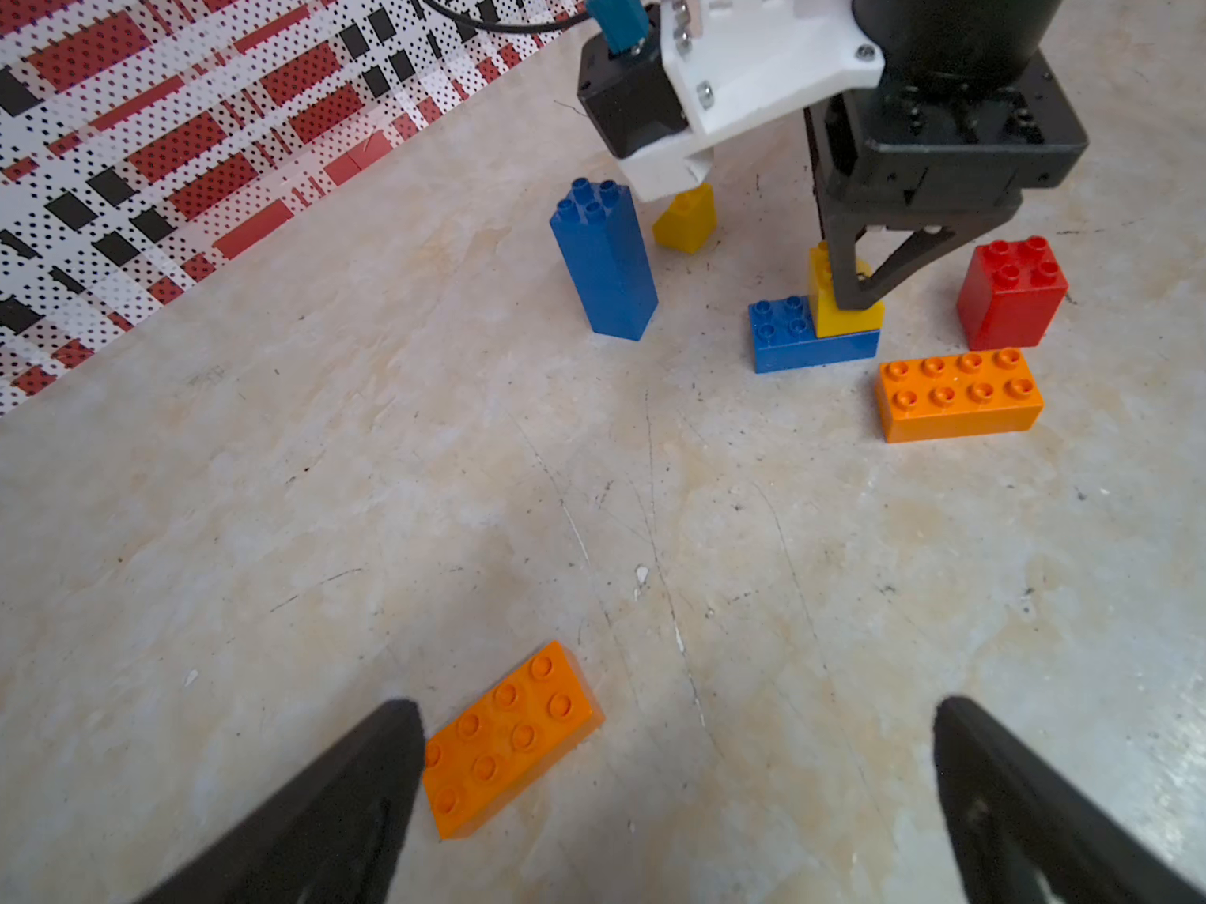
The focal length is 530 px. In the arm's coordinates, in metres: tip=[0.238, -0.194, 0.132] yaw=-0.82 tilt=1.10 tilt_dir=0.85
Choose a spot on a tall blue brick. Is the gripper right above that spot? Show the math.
Tall blue brick: at (603, 265)
Spot straight below the gripper: (733, 780)
Offset right in the picture: about -0.049 m
Offset up in the picture: about 0.210 m
Picture right, in the arm's axes = (cos(yaw), sin(yaw)) = (cos(-0.82), sin(-0.82)) = (0.682, -0.731)
Picture up, in the arm's axes = (-sin(yaw), cos(yaw)) = (0.731, 0.682)
Move = offset right * picture right + offset up * picture up = -0.049 * (0.682, -0.731) + 0.210 * (0.731, 0.682) = (0.120, 0.179) m
Goal = tip + move = (0.238, -0.194) + (0.120, 0.179) = (0.358, -0.015) m
Distance to move = sqrt(0.120^2 + 0.179^2) = 0.216 m
Lined up (within 0.02 m)? 0.216 >= 0.02, so no
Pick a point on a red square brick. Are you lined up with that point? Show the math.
Red square brick: at (1012, 292)
Spot straight below the gripper: (733, 780)
Offset right in the picture: about 0.141 m
Offset up in the picture: about 0.172 m
Picture right, in the arm's axes = (cos(yaw), sin(yaw)) = (cos(-0.82), sin(-0.82)) = (0.682, -0.731)
Picture up, in the arm's axes = (-sin(yaw), cos(yaw)) = (0.731, 0.682)
Move = offset right * picture right + offset up * picture up = 0.141 * (0.682, -0.731) + 0.172 * (0.731, 0.682) = (0.222, 0.014) m
Goal = tip + move = (0.238, -0.194) + (0.222, 0.014) = (0.460, -0.180) m
Distance to move = sqrt(0.222^2 + 0.014^2) = 0.222 m
Lined up (within 0.02 m)? 0.222 >= 0.02, so no
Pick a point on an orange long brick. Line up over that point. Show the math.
Orange long brick: at (961, 395)
Spot straight below the gripper: (733, 780)
Offset right in the picture: about 0.111 m
Offset up in the picture: about 0.134 m
Picture right, in the arm's axes = (cos(yaw), sin(yaw)) = (cos(-0.82), sin(-0.82)) = (0.682, -0.731)
Picture up, in the arm's axes = (-sin(yaw), cos(yaw)) = (0.731, 0.682)
Move = offset right * picture right + offset up * picture up = 0.111 * (0.682, -0.731) + 0.134 * (0.731, 0.682) = (0.174, 0.010) m
Goal = tip + move = (0.238, -0.194) + (0.174, 0.010) = (0.412, -0.184) m
Distance to move = sqrt(0.174^2 + 0.010^2) = 0.174 m
Lined up before the move (within 0.02 m)? 0.174 >= 0.02, so no
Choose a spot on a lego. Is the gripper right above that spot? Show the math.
Lego: at (783, 341)
Spot straight below the gripper: (733, 780)
Offset right in the picture: about 0.038 m
Offset up in the picture: about 0.176 m
Picture right, in the arm's axes = (cos(yaw), sin(yaw)) = (cos(-0.82), sin(-0.82)) = (0.682, -0.731)
Picture up, in the arm's axes = (-sin(yaw), cos(yaw)) = (0.731, 0.682)
Move = offset right * picture right + offset up * picture up = 0.038 * (0.682, -0.731) + 0.176 * (0.731, 0.682) = (0.155, 0.092) m
Goal = tip + move = (0.238, -0.194) + (0.155, 0.092) = (0.393, -0.102) m
Distance to move = sqrt(0.155^2 + 0.092^2) = 0.180 m
Lined up (within 0.02 m)? 0.180 >= 0.02, so no
